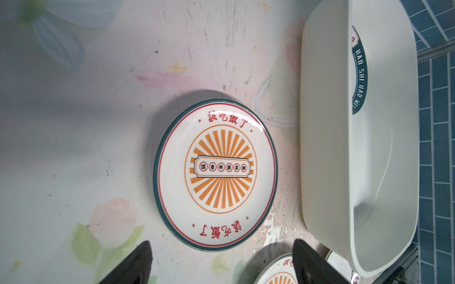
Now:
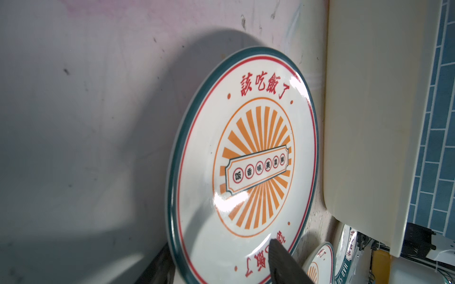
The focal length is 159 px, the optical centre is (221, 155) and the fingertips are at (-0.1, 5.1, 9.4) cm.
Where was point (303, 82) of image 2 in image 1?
[258, 120]
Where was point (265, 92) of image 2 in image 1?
[228, 122]
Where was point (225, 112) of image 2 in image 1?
[197, 128]
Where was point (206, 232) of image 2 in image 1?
[175, 190]
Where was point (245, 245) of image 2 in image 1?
[204, 215]
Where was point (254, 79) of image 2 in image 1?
[218, 114]
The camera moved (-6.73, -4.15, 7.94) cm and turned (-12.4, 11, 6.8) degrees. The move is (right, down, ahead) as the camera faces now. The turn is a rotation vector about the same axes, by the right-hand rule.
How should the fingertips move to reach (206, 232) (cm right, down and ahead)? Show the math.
In image 1: (175, 190)
Lens distortion: small
Corrected for the turn = (175, 190) rotated by (12.4, -11, -6.8) degrees = (144, 164)
Disparity in y = 164 − 232 = -68 px
Pixels from centre = 164 − 155 = 9 px
Depth = (focal length × move down − pixels from centre × move ahead) / disparity = (159 × (-4.15) − 9 × 7.94) / (-68) = (-659.85 − 71.46) / (-68) = -731.31 / (-68) = 10.8 cm
Right of the camera ≈ -1.0 cm
Down from the camera ≈ 4.9 cm
Offset = (right, down, depth) − fingertips = (-1.0, 4.9, 10.8) − (-0.1, 5.1, 9.4) = (-0.9, -0.2, 1.4) cm
If I closed now, would that point be between the fingertips? maybe
